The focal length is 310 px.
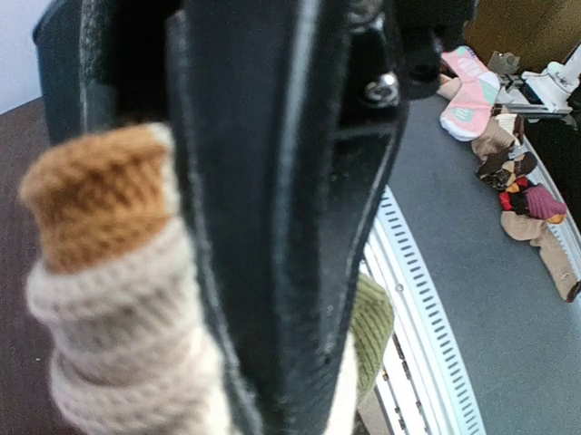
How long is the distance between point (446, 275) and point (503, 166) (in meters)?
0.233

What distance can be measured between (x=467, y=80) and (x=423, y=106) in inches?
5.11

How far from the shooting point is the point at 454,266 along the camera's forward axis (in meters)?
0.404

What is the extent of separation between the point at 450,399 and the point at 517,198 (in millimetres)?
362

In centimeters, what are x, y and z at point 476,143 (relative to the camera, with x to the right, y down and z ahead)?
(33.5, -15.6, 49.6)

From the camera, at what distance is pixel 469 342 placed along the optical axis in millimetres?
360

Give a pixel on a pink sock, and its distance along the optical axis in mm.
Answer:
(467, 91), 519 mm

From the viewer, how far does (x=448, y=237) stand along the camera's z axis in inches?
16.63

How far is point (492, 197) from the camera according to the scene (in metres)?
0.471

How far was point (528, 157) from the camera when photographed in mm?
441

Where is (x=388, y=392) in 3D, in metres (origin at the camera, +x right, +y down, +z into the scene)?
(0.110, 0.204, 0.327)

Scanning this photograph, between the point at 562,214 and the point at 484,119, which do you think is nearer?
the point at 562,214

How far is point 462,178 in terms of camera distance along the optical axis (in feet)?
1.558

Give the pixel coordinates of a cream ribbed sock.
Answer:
[109, 299]

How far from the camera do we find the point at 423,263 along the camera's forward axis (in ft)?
1.312

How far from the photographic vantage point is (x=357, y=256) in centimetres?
5.6

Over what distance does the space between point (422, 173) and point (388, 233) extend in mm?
134

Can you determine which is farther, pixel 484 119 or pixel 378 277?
pixel 484 119

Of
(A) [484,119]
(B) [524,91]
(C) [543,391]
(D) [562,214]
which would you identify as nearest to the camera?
(C) [543,391]
